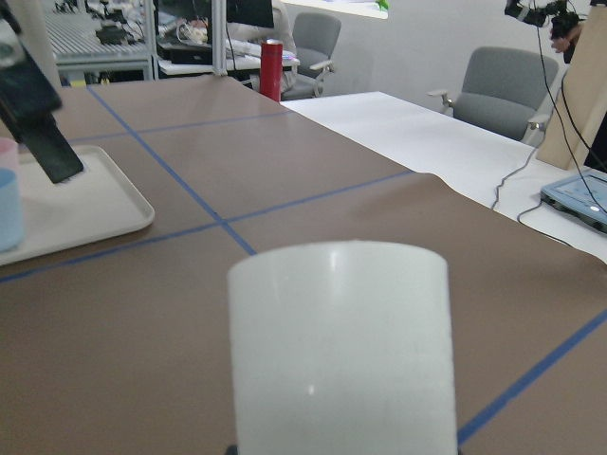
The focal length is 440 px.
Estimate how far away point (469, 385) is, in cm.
40.4
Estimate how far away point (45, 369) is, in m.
0.384
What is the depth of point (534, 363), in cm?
43.4
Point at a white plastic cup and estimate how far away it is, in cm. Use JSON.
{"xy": [340, 324], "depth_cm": 10.3}
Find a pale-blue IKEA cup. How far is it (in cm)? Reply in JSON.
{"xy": [11, 215], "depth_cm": 51.0}
